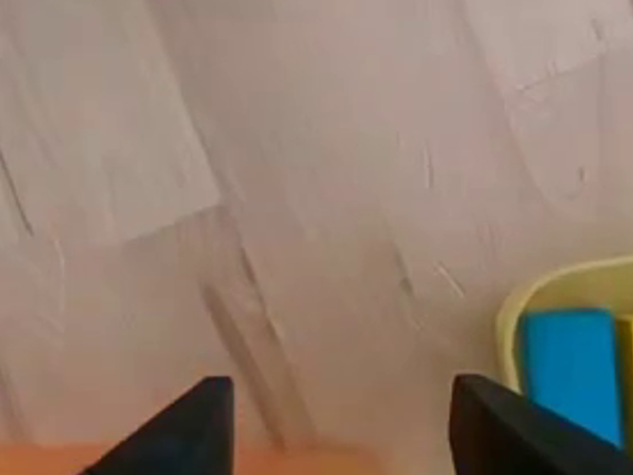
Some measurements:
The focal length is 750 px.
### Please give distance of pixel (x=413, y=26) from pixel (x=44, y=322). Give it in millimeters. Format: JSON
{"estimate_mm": 158}

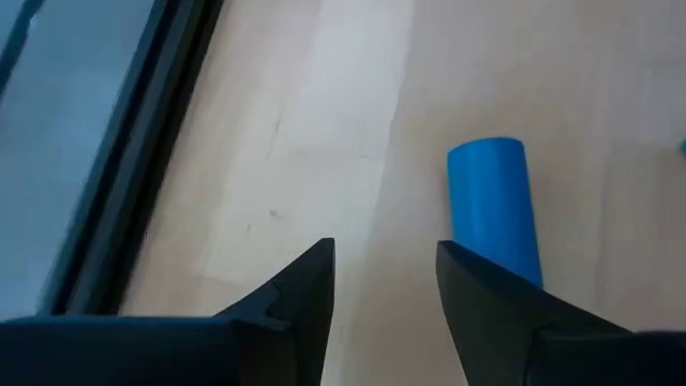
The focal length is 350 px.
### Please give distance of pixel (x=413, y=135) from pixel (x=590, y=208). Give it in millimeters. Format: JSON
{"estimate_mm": 79}

